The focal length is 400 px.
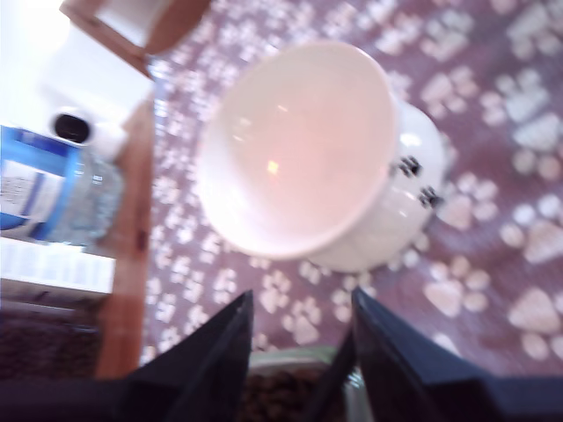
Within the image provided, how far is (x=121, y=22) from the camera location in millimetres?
720

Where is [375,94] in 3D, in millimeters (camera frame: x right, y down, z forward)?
(46, -64, 211)

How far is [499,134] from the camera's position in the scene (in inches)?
8.30

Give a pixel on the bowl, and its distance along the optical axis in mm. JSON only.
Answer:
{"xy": [299, 149], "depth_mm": 260}

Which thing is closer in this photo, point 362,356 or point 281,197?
point 362,356

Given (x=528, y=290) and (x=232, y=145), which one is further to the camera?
(x=232, y=145)

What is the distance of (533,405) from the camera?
2.06 inches

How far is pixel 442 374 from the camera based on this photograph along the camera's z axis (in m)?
0.079

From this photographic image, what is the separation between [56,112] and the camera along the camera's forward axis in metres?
0.648

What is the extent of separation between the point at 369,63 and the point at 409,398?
175 millimetres

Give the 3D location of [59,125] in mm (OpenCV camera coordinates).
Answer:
(-370, -147, 649)

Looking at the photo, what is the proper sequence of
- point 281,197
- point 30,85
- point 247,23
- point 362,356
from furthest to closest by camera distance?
1. point 30,85
2. point 247,23
3. point 281,197
4. point 362,356

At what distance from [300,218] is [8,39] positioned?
76.6 centimetres

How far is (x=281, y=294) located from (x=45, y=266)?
0.362 m

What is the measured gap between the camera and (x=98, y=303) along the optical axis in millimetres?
564

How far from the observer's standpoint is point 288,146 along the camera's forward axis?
0.870ft

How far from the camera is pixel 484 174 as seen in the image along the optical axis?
0.210 m

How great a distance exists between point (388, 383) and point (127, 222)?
1.811 ft
